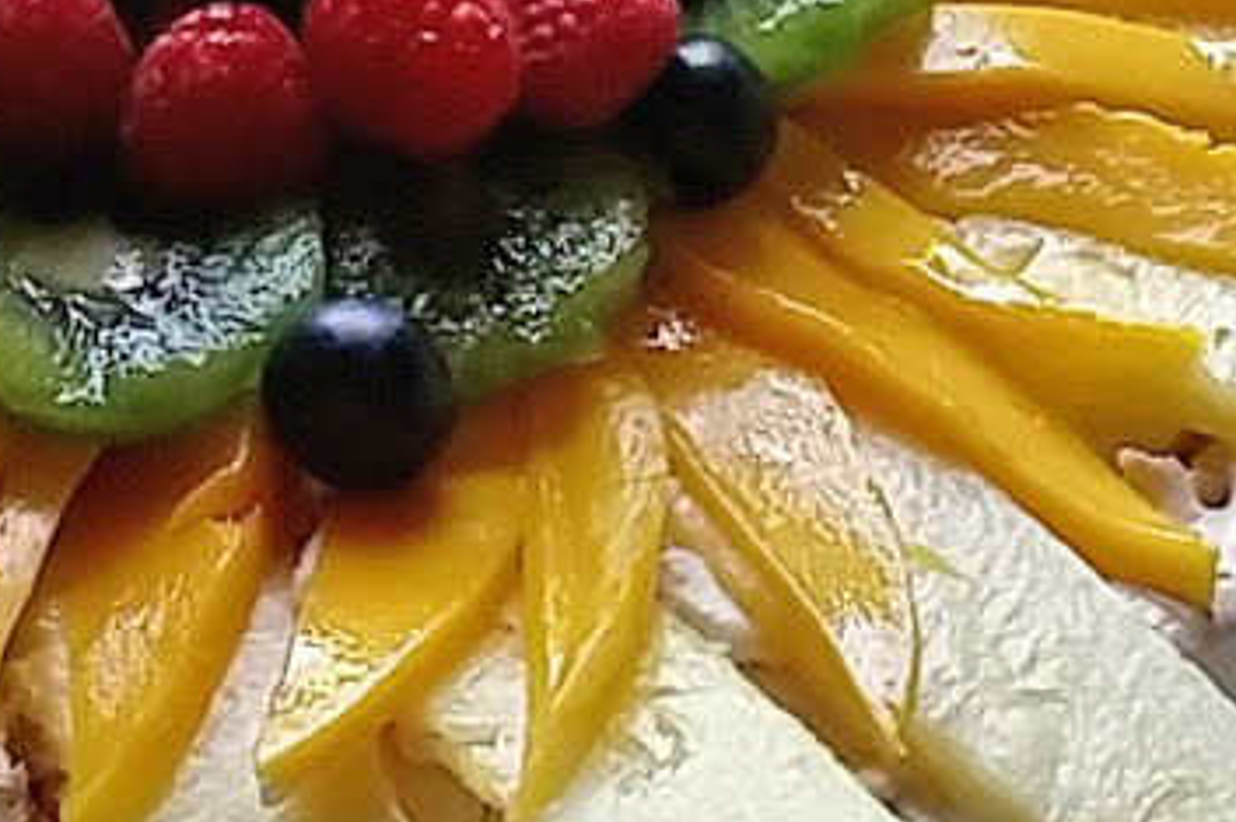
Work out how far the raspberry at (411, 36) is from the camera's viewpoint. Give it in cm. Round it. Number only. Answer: 58
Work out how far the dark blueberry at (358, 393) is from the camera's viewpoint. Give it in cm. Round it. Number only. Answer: 55
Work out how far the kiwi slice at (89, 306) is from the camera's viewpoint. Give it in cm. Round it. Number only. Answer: 57
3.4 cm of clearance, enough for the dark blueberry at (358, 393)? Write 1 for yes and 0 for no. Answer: 1
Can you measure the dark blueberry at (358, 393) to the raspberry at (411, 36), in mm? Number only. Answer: 40
